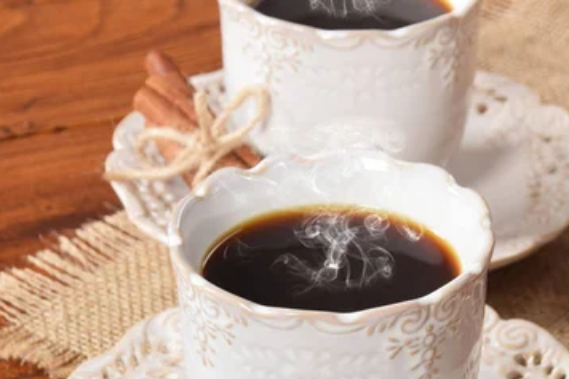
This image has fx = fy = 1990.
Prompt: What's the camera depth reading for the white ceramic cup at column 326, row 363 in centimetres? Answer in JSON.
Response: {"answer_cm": 47.6}

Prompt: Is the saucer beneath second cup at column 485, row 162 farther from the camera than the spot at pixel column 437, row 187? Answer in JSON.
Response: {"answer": true}

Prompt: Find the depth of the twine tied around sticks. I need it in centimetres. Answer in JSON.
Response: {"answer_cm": 62.0}

